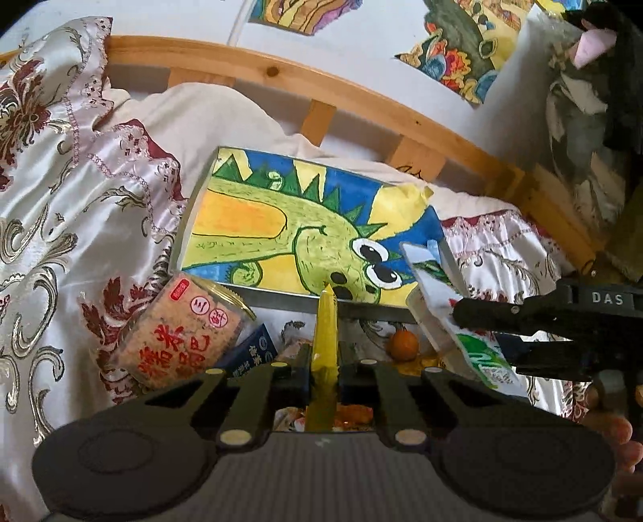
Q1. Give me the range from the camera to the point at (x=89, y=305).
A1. 188 millimetres

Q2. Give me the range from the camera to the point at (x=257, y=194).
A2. 401 millimetres

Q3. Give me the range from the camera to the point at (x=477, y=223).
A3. 515 millimetres

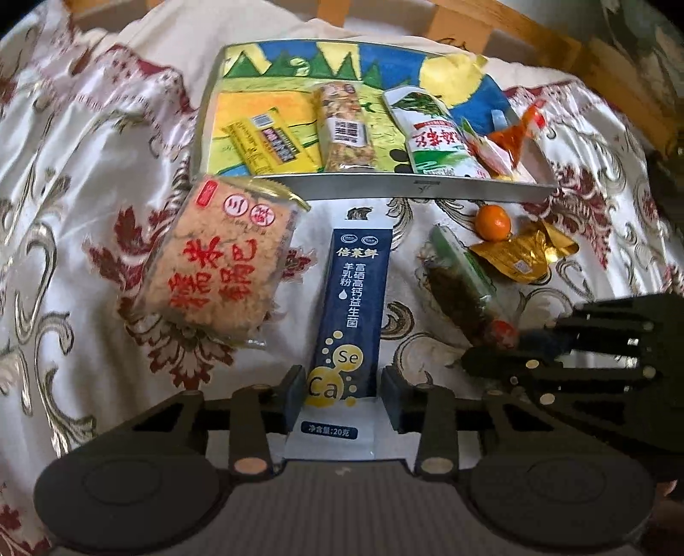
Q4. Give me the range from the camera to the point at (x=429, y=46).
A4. 362 millimetres

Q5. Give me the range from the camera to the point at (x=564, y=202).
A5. 291 millimetres

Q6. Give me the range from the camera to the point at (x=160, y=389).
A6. 152 millimetres

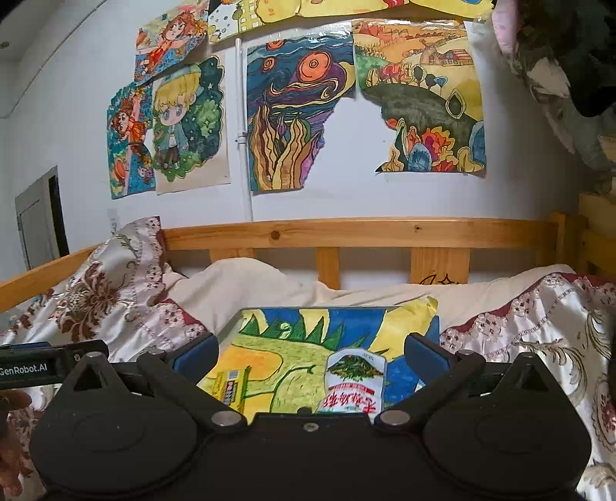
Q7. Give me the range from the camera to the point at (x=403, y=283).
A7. 571 millimetres

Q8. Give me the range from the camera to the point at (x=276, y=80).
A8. 554 millimetres

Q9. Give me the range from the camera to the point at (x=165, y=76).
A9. 614 millimetres

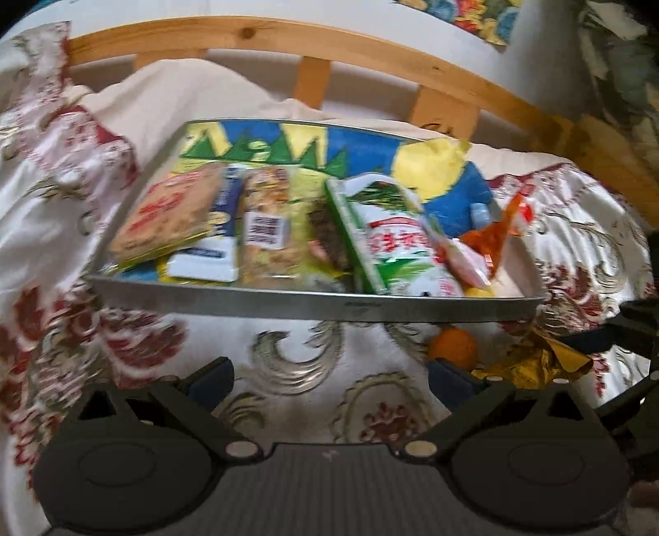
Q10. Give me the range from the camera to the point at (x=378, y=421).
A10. 161 millimetres

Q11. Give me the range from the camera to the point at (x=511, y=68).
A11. 402 millimetres

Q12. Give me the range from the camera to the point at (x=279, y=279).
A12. 189 millimetres

